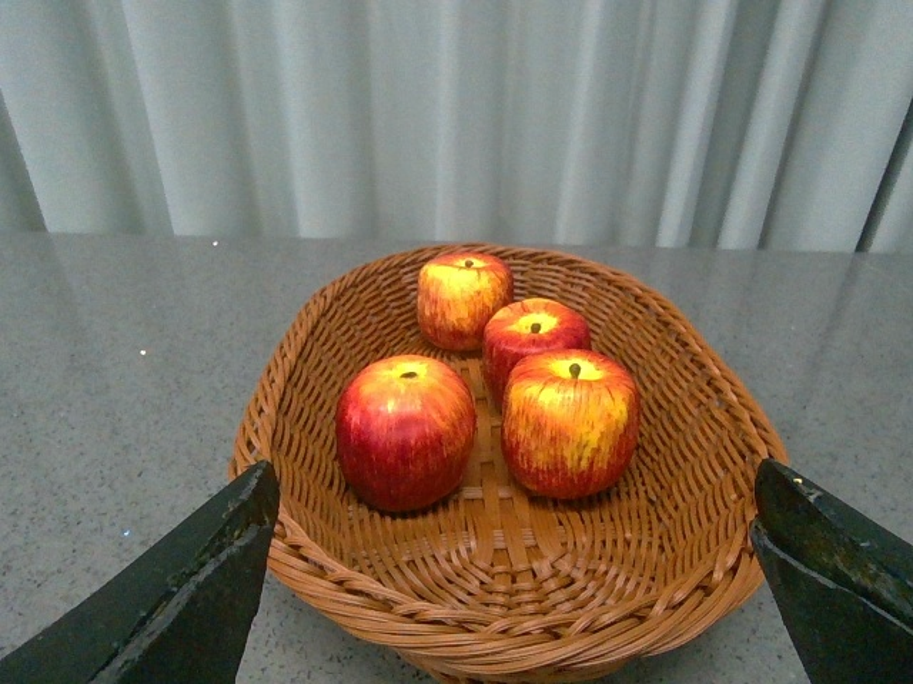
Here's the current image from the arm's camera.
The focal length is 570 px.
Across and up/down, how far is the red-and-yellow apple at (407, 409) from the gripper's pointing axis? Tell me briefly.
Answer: You'd move 0.031 meters to the left and 0.082 meters down.
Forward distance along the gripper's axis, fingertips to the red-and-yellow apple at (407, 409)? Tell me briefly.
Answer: Around 0.131 meters to go.
